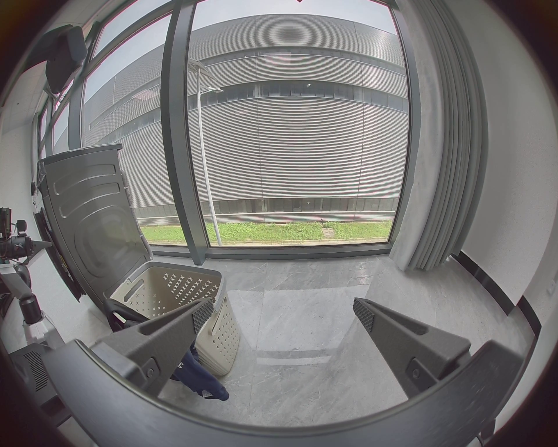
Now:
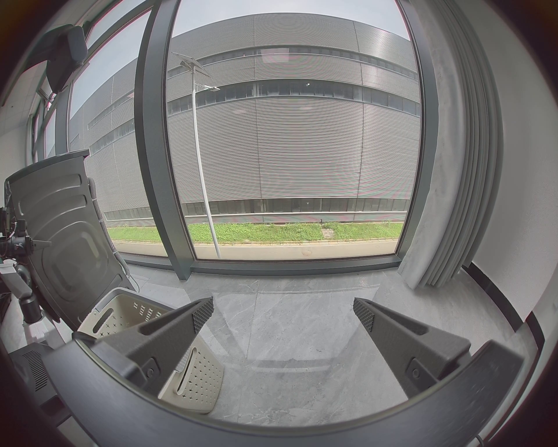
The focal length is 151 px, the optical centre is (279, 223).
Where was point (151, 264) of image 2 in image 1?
[169, 253]
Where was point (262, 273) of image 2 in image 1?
[270, 257]
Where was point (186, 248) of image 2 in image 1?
[202, 236]
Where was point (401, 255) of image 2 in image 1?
[392, 242]
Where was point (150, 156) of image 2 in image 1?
[175, 153]
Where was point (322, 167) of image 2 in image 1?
[321, 165]
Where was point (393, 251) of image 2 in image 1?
[386, 239]
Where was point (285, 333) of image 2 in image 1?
[292, 304]
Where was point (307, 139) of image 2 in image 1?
[309, 142]
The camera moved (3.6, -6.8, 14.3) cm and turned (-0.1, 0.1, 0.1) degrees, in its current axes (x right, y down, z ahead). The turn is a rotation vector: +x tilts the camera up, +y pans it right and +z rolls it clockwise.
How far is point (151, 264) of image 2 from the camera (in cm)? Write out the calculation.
Match in image 1: (169, 253)
Lens distortion: too large to triangulate
Depth by eye ≈ 91.3 cm
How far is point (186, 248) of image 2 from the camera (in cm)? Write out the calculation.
Match in image 1: (202, 236)
Lens distortion: too large to triangulate
Depth by eye ≈ 86.8 cm
